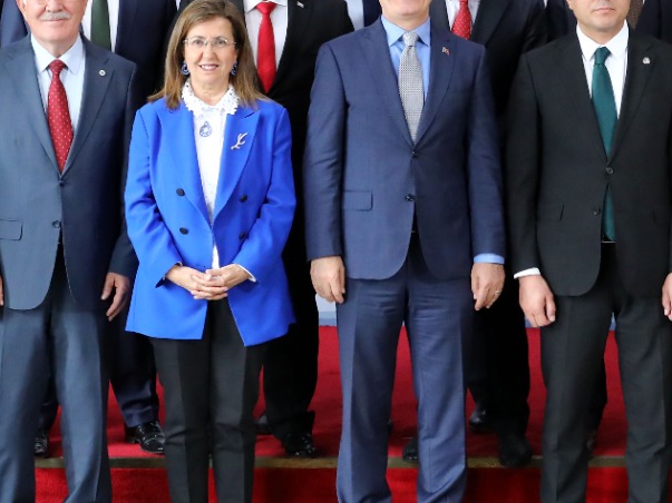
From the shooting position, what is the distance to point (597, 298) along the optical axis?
3888 millimetres

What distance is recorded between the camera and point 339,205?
12.6ft

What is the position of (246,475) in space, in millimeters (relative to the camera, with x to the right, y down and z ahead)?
(-254, 630, 3936)

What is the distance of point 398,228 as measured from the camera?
3.77 metres

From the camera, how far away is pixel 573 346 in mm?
3927

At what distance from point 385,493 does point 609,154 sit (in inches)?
45.0

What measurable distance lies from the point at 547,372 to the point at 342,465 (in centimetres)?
64

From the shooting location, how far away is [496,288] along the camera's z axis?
3.88 meters

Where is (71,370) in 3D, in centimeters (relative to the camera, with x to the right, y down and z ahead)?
(-75, 33, 389)

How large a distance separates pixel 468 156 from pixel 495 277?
35cm

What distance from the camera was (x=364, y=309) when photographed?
3.85 metres

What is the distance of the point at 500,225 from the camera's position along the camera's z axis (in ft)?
12.8

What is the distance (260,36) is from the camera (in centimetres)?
411

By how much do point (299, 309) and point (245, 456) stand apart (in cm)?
65

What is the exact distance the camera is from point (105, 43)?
13.9 ft

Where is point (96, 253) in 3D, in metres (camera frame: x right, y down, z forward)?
(-0.68, 0.00, 3.86)

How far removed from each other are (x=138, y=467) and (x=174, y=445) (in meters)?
0.52

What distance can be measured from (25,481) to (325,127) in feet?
4.36
